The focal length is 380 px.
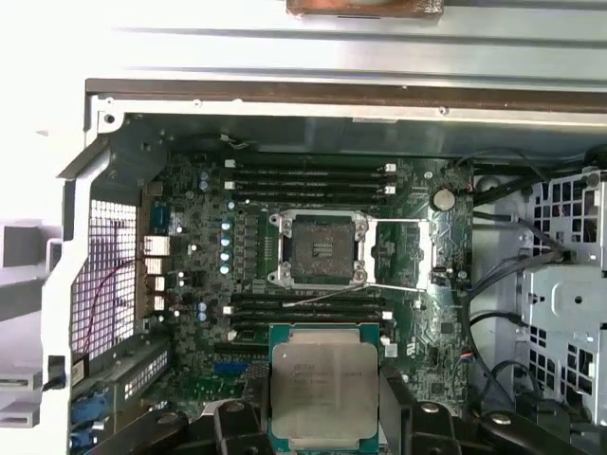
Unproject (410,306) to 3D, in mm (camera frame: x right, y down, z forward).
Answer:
(104, 72, 360)

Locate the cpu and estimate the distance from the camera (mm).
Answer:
(324, 381), 151 mm

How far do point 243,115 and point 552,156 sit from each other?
0.982ft

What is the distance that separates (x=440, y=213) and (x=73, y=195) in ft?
0.991

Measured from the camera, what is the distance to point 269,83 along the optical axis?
0.211m

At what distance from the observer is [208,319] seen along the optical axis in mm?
360

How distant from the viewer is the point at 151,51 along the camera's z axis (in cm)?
38.2

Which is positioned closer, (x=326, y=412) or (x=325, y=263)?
(x=326, y=412)

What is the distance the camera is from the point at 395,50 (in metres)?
0.383

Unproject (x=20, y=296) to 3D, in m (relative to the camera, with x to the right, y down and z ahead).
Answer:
(-0.255, 0.059, 0.337)

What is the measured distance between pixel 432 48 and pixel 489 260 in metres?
0.223

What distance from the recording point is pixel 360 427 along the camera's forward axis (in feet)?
0.493

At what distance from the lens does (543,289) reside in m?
0.278

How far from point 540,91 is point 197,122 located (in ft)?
0.683

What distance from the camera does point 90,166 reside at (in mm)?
226

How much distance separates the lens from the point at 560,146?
313 mm

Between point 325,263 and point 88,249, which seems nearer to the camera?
point 88,249

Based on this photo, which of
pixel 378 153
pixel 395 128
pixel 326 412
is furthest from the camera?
pixel 378 153
